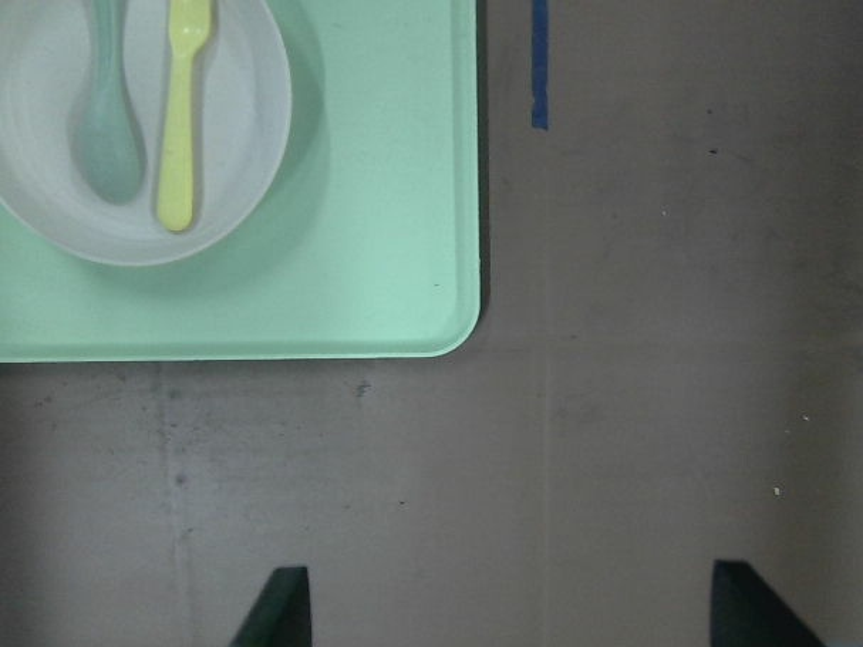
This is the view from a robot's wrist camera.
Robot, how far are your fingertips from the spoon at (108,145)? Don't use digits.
thirty-eight centimetres
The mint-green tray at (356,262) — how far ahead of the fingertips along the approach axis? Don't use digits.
twenty-seven centimetres
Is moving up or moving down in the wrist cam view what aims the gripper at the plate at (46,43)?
up
